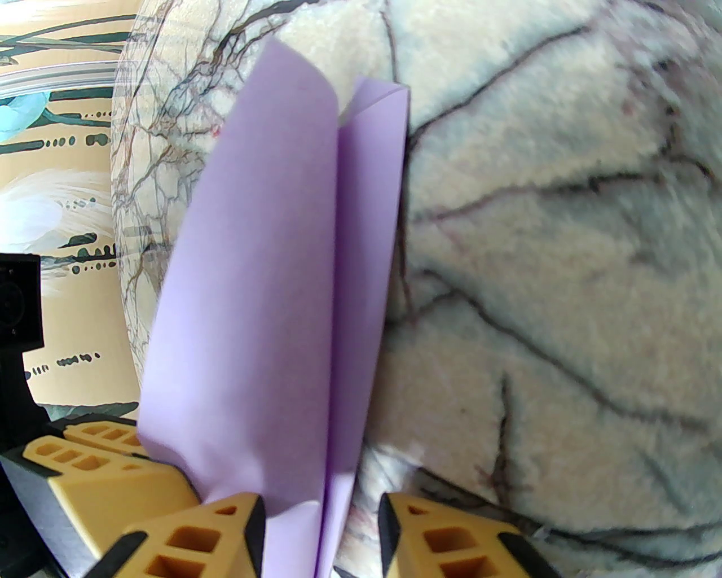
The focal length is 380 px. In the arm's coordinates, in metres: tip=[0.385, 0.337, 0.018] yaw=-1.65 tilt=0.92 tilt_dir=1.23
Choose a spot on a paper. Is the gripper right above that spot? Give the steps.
Paper: at (239, 358)
Where the gripper would land: (378, 457)
Error right in the picture ≈ -0.009 m
Error up in the picture ≈ 0.038 m
Picture right, in the arm's axes = (cos(yaw), sin(yaw)) = (cos(-1.65), sin(-1.65)) = (-0.079, -0.997)
Picture up, in the arm's axes = (-sin(yaw), cos(yaw)) = (0.997, -0.079)
Move = error right * picture right + error up * picture up = -0.009 * (-0.079, -0.997) + 0.038 * (0.997, -0.079) = (0.039, 0.006) m
Target = tip + move = (0.385, 0.337) + (0.039, 0.006) = (0.424, 0.343) m
Distance to move = sqrt(0.039^2 + 0.006^2) = 0.039 m
Lined up (within 0.02 m)? 0.039 >= 0.02, so no
